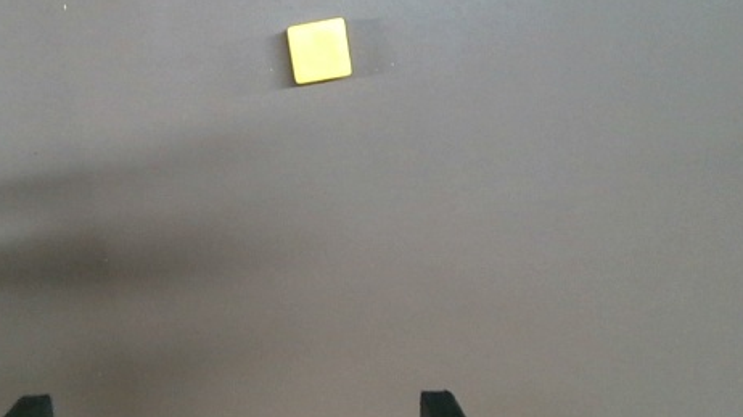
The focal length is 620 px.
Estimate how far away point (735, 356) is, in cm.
64.2
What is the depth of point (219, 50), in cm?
58.4
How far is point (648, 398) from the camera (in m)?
0.652
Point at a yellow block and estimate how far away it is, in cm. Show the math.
Location: (319, 52)
Opposite edges: (315, 23), (324, 79)
Apparent span = sqrt((324 - 315)^2 + (79 - 23)^2) = 57 px
Physical span ≈ 4.8 cm
Distance from the camera = focal length * physical span / apparent span = 620 * 4.8 / 57 = 52.2 cm
